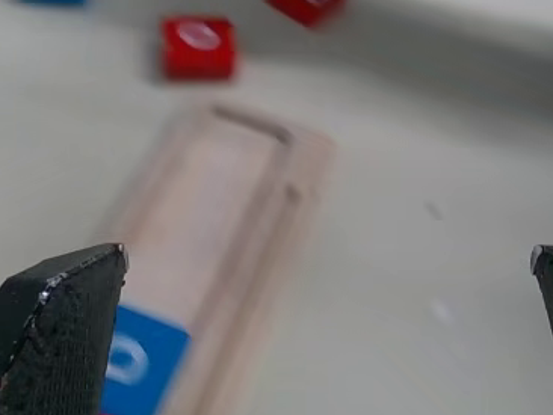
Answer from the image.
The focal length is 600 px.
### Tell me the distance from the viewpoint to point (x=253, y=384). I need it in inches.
It's about 6.7 in away.

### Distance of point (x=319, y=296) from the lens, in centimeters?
Depth: 19.3 cm.

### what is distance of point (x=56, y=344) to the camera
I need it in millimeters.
About 72 mm.

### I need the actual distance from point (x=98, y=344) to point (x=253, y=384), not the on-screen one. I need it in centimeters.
Best guess: 9.0 cm.

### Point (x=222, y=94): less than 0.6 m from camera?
Yes

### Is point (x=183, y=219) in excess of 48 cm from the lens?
No

